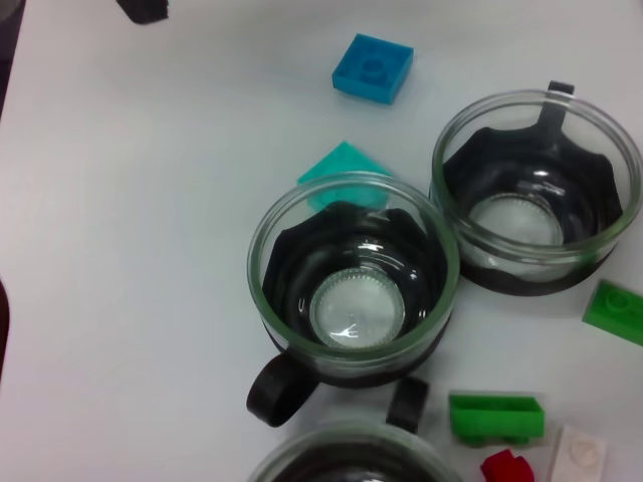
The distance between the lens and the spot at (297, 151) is 30.4cm.
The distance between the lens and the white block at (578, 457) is 21.3cm.
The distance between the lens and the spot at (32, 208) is 30.2cm.
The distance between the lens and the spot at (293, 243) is 24.2cm.
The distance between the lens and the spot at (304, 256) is 24.7cm.
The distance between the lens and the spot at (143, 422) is 24.4cm.
